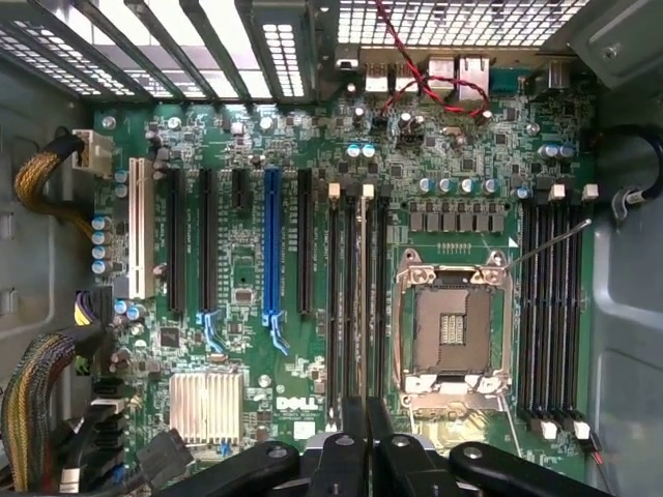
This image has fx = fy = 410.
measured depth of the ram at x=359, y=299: 259 mm
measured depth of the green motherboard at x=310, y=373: 264 mm
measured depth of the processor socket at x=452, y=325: 262 mm
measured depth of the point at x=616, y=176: 243 mm
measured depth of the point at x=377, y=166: 260 mm
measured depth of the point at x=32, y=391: 181 mm
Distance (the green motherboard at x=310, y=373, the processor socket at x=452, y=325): 97 mm
